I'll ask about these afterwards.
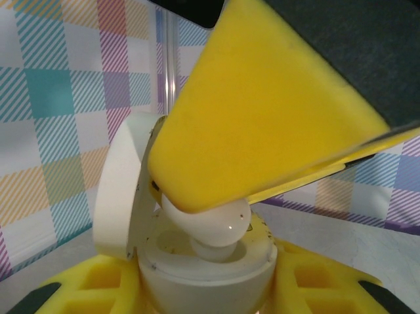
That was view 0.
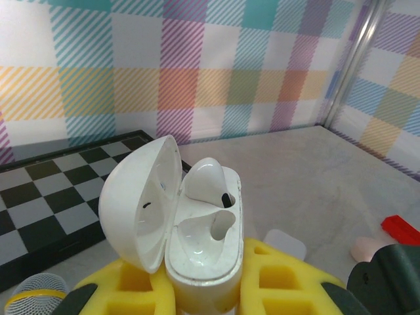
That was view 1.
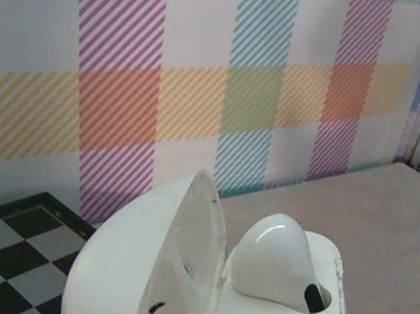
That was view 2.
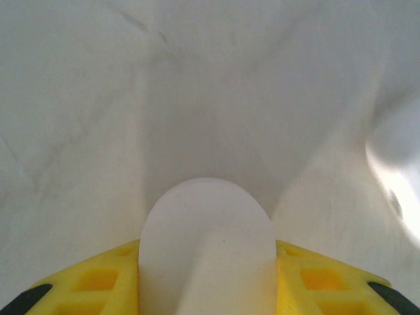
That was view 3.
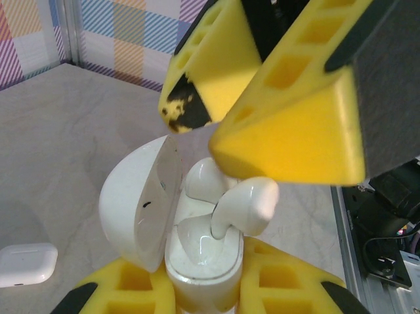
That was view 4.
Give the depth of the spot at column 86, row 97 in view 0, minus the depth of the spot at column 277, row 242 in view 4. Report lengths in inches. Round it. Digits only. 7
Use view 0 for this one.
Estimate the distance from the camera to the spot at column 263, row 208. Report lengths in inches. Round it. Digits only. 27
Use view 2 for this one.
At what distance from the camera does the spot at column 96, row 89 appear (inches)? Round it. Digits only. 21
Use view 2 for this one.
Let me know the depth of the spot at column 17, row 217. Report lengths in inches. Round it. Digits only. 20
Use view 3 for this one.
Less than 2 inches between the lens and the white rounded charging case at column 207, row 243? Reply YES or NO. NO.
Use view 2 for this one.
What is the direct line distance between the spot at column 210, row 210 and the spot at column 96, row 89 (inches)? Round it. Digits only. 19
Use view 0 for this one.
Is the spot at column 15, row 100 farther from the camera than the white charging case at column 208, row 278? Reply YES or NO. YES.
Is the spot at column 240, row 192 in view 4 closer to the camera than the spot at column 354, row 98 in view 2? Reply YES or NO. YES.
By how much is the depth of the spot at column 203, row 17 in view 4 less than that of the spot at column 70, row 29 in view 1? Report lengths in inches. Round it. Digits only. 11
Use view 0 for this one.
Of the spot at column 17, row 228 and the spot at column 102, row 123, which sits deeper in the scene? spot at column 102, row 123
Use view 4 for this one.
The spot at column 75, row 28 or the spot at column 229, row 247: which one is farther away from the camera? spot at column 75, row 28
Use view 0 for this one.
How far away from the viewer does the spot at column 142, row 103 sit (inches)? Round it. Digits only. 29
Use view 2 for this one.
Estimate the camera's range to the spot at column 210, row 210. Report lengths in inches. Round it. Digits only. 3
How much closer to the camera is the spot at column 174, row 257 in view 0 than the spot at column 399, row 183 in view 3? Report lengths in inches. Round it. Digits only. 1
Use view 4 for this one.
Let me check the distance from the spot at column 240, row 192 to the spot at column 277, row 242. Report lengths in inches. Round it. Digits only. 14
